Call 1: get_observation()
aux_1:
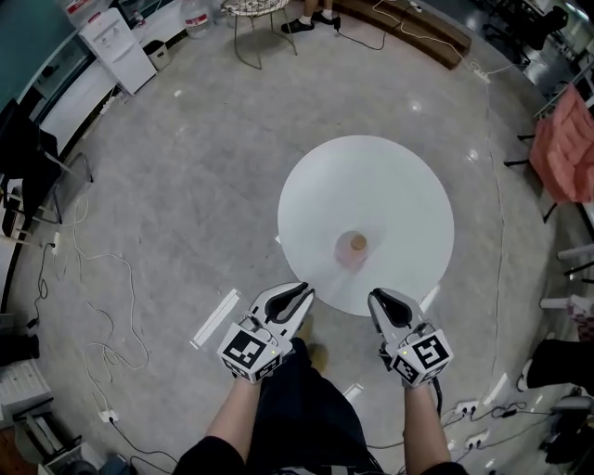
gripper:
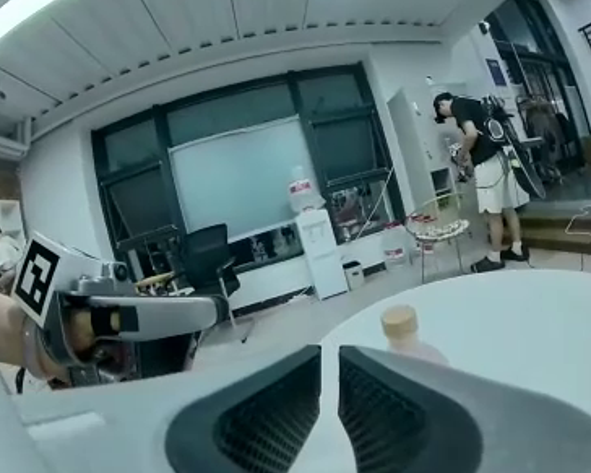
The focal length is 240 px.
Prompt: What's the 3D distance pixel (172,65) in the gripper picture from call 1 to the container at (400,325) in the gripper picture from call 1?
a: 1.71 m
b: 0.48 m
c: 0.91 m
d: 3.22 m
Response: d

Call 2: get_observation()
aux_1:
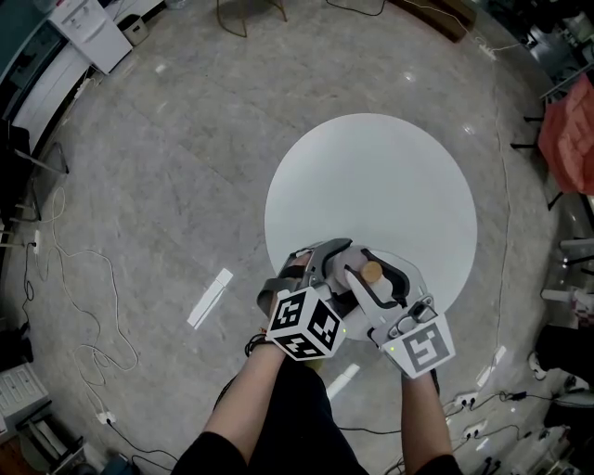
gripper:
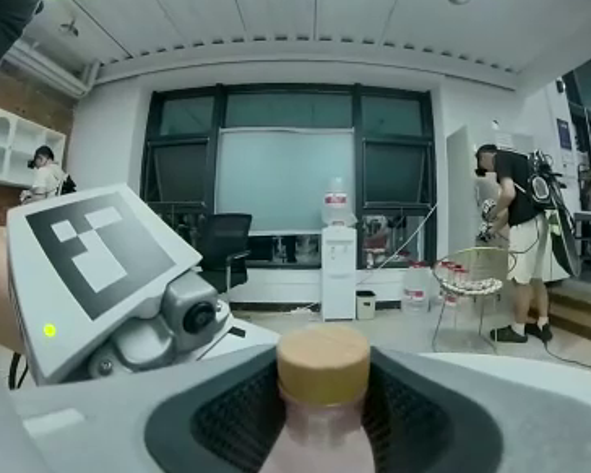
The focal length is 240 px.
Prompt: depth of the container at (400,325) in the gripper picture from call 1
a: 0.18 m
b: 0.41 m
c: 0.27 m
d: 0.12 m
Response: a

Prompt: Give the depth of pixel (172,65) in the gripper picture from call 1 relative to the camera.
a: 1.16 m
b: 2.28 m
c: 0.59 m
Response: b

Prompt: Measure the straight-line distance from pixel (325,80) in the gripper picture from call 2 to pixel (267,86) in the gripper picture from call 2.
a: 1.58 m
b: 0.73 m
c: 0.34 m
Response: b

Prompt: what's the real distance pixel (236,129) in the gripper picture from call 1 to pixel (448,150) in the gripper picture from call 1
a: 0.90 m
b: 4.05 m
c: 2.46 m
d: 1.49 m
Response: c

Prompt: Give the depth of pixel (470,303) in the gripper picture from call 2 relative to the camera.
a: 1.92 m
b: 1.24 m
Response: a

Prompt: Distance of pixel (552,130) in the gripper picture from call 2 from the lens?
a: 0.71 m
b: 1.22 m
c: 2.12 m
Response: c

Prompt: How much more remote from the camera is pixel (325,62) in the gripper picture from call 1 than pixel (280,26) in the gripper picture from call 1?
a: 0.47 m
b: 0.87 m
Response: a

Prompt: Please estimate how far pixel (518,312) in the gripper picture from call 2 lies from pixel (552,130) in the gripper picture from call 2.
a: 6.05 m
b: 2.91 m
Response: b

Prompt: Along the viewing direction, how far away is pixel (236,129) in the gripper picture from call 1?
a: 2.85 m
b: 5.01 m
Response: a

